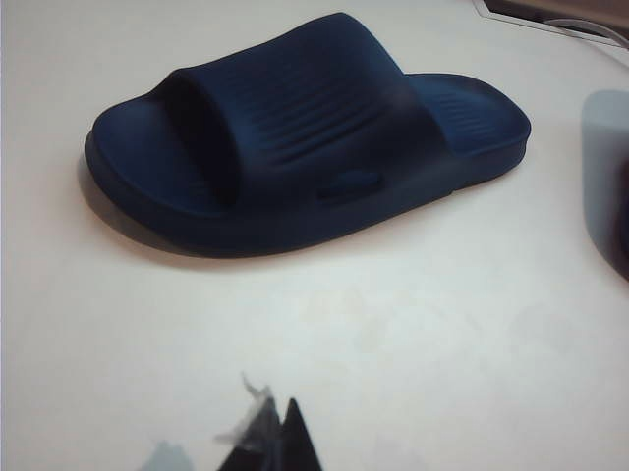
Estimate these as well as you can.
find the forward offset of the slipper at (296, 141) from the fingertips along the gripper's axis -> Around 131 millimeters to go.
